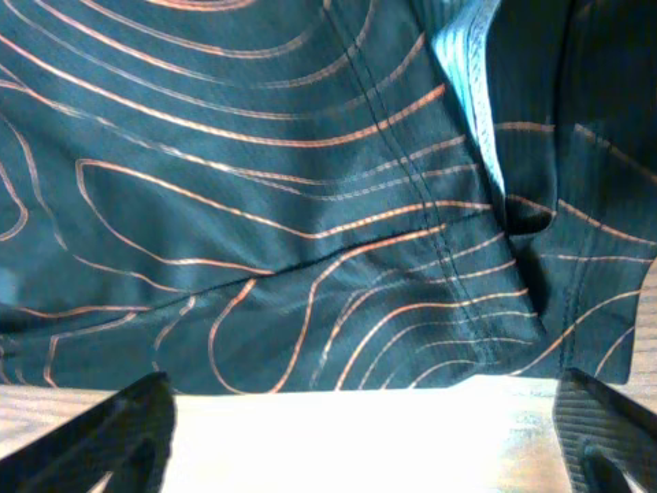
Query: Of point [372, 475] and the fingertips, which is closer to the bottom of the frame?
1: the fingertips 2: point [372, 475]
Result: 2
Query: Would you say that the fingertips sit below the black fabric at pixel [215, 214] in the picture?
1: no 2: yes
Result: 2
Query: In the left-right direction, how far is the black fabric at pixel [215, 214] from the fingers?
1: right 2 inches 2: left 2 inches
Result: 2
